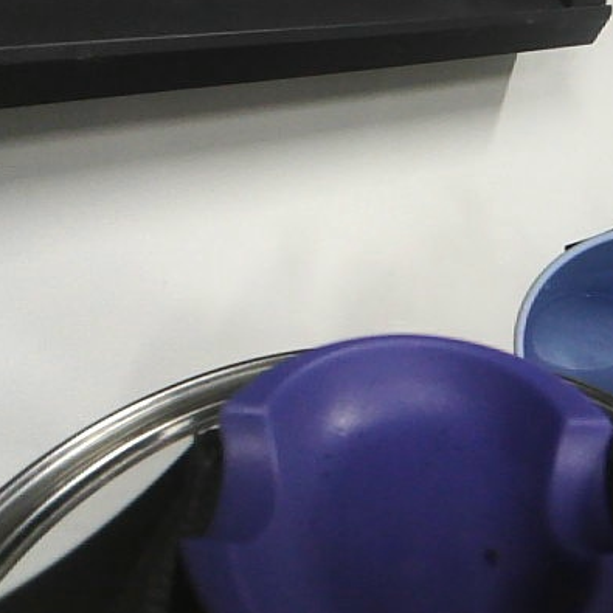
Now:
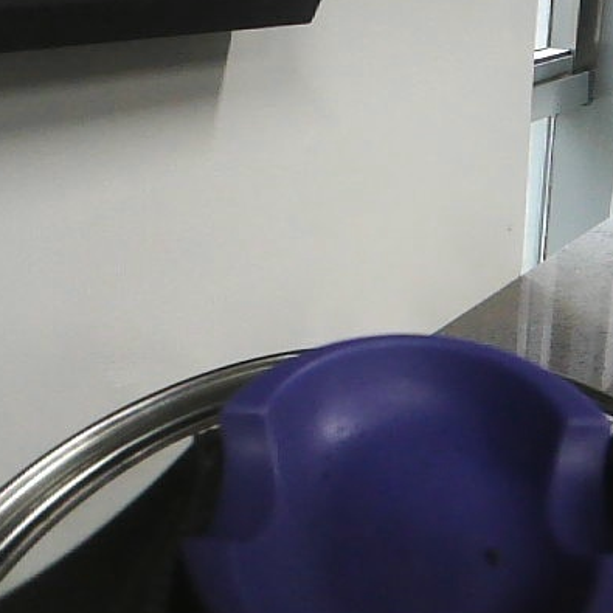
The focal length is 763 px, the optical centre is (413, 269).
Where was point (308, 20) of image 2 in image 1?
[590, 42]
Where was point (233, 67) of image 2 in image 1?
[515, 81]
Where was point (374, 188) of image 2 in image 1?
out of view
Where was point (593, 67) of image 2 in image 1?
out of view
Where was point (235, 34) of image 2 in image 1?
[520, 55]
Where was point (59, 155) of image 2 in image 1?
[383, 149]
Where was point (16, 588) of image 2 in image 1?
on the gripper
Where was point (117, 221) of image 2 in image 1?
[415, 204]
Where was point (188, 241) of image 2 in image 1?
[464, 225]
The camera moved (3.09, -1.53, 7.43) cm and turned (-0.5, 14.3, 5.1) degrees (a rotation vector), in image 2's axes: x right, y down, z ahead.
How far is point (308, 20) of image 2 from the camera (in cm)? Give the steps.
Same point in image 1: (590, 42)
Lens distortion: small
With the camera's turn undone = (590, 42) rotated by (0.5, -14.3, -5.1) degrees = (376, 34)
Disparity in x = 376 - 308 = 68 px
Pixels from centre = 376 - 413 = -37 px
Depth = (focal length * move right - pixels from centre * move ahead) / disparity = (763 * 3.09 - (-37) * 7.43) / 68 = (2357.67 - (-274.91)) / 68 = 2632.58 / 68 = 38.7 cm
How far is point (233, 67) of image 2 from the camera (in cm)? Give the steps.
Same point in image 1: (515, 81)
Lens distortion: small
With the camera's turn undone = (515, 81) rotated by (0.5, -14.3, -5.1) degrees = (306, 74)
Disparity in x = 306 - 233 = 73 px
Pixels from centre = 306 - 413 = -107 px
Depth = (focal length * move right - pixels from centre * move ahead) / disparity = (763 * 3.09 - (-107) * 7.43) / 73 = (2357.67 - (-795.01)) / 73 = 3152.68 / 73 = 43.2 cm
